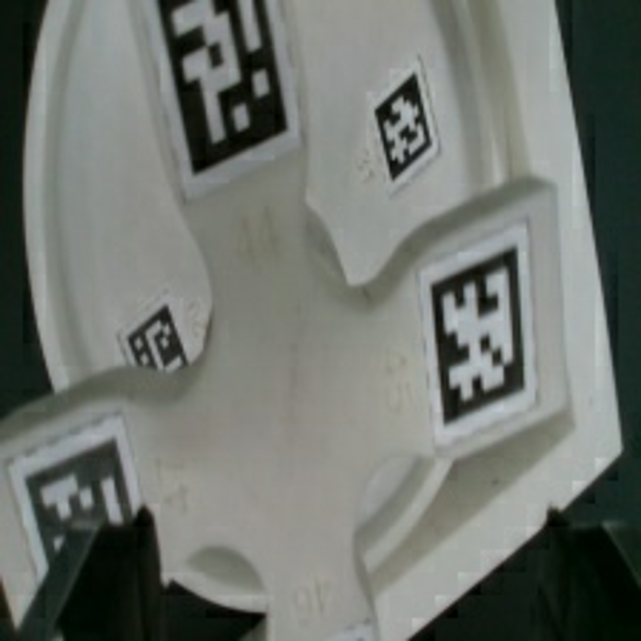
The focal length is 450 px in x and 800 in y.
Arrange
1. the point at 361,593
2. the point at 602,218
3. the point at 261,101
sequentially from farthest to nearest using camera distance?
the point at 602,218, the point at 361,593, the point at 261,101

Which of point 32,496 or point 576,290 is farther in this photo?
point 576,290

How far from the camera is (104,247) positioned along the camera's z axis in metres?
0.198

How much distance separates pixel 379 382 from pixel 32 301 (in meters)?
0.156

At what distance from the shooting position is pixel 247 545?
0.348 feet

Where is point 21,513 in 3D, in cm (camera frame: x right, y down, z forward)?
(-6.7, 2.5, 10.0)

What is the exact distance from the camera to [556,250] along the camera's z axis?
101 millimetres

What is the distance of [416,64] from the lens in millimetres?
200

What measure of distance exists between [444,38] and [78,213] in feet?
0.536

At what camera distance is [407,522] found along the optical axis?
0.230 m

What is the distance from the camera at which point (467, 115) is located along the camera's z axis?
8.04 inches

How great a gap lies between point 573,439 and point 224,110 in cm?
19.4

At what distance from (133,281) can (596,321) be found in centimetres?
20.9

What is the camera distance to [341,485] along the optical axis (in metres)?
0.106

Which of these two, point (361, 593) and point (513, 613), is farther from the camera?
point (513, 613)

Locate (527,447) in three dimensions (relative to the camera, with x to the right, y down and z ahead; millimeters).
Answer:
(99, 36, 222)

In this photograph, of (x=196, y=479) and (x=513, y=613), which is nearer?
(x=196, y=479)

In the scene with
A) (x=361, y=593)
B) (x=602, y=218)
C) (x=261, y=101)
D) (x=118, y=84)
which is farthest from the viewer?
(x=602, y=218)

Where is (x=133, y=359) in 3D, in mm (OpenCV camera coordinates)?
(-88, 11, 208)

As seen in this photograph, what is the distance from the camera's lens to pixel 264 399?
10.1cm

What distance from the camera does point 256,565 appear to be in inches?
4.21

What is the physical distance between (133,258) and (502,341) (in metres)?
0.160
